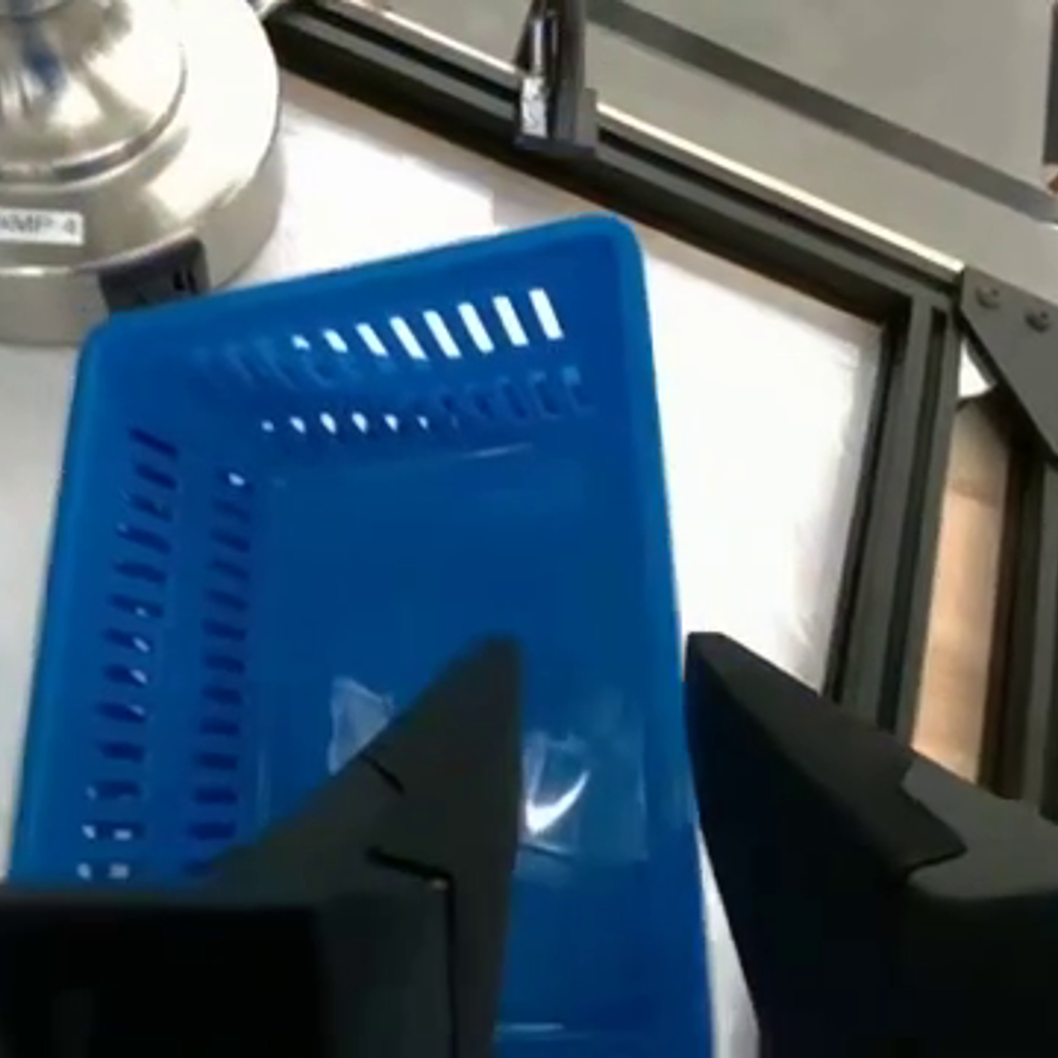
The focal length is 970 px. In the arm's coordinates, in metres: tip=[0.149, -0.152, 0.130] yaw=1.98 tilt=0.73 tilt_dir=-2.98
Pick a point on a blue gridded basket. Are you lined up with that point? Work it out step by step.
Blue gridded basket: at (336, 559)
Going straight down, the gripper lands at: (448, 797)
Offset right in the image ≈ -0.032 m
Offset up in the image ≈ 0.049 m
Image right, in the arm's axes = (cos(yaw), sin(yaw)) = (cos(1.98), sin(1.98)) = (-0.398, 0.917)
Image up, in the arm's axes = (-sin(yaw), cos(yaw)) = (-0.917, -0.398)
Move = offset right × image right + offset up × image up = -0.032 × (-0.398, 0.917) + 0.049 × (-0.917, -0.398) = (-0.032, -0.049) m
Goal = tip + move = (0.149, -0.152) + (-0.032, -0.049) = (0.117, -0.201) m
Length of the move = √((-0.032)² + (-0.049)²) = 0.059 m
Lined up (within 0.02 m)? 0.059 ≥ 0.02, so no
